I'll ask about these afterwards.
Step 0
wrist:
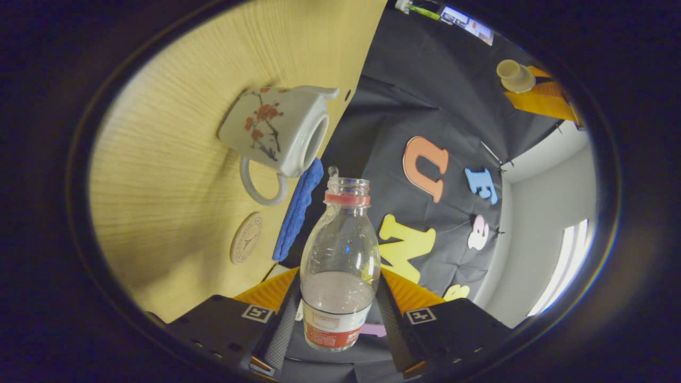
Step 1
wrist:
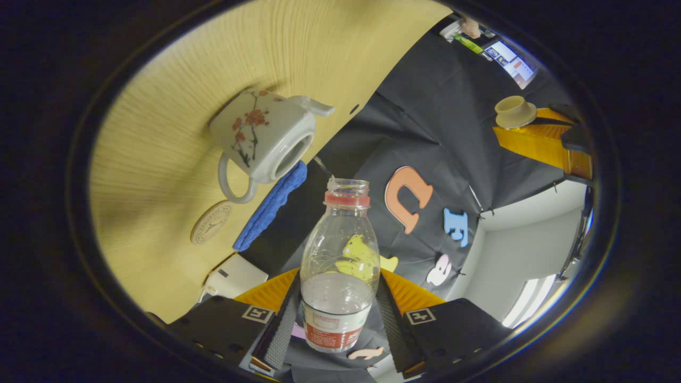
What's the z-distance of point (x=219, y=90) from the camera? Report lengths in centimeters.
8.5 centimetres, roughly.
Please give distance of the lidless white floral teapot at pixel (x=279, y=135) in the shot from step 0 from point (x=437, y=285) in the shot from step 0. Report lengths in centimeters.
Best guess: 100.5 centimetres.
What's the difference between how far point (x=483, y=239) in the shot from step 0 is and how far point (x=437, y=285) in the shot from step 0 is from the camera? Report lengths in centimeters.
Close to 14.6 centimetres.
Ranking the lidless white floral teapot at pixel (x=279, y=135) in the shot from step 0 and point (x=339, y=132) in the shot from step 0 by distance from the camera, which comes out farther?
Point (x=339, y=132) in the shot from step 0 is more distant.
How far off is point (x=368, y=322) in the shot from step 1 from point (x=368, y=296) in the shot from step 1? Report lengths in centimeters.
It comes to 91.0 centimetres.
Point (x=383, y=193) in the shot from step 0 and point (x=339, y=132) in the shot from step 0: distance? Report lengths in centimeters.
roughly 36.9 centimetres
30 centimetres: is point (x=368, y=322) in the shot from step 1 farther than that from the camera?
Yes
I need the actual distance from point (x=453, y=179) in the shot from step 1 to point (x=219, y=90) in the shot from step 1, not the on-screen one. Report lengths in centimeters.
Best guess: 135.9 centimetres.
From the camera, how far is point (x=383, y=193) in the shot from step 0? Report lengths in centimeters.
Close to 72.5 centimetres.
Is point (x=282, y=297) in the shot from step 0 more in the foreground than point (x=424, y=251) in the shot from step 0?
Yes
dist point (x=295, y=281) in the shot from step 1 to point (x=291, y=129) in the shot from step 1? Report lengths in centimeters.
Somewhere around 12.6 centimetres.
